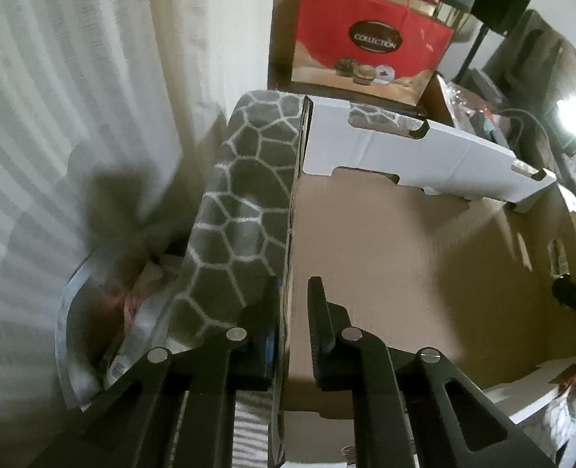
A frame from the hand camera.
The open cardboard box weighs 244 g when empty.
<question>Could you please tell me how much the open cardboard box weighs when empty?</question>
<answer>The open cardboard box weighs 244 g when empty.</answer>
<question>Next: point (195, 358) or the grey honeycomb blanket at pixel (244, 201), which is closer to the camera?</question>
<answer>Looks like point (195, 358).</answer>
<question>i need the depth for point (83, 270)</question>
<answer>It's about 280 millimetres away.</answer>
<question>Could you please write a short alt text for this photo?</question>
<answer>Black gripper fingers reach over the edge of an empty-looking open cardboard box on a patterned grey cloth.</answer>
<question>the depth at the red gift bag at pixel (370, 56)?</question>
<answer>Roughly 431 millimetres from the viewpoint.</answer>
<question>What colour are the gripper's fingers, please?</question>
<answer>Black</answer>
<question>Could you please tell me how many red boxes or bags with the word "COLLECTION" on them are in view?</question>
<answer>There is one red item with that word on it.</answer>
